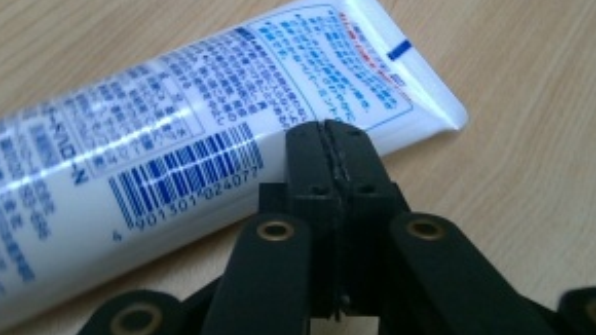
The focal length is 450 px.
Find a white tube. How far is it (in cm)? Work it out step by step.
Location: (190, 107)
Edge pixels: (90, 88), (158, 253)
Size in pixels = sqrt((158 - 90)^2 + (253 - 88)^2) = 178 px
Physical size ≈ 4.4 cm
Depth = focal length * physical size / size in pixels = 450 * 4.4 / 178 = 11.1 cm
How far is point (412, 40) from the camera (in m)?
0.15
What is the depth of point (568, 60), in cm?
15.3
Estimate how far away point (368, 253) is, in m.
0.08
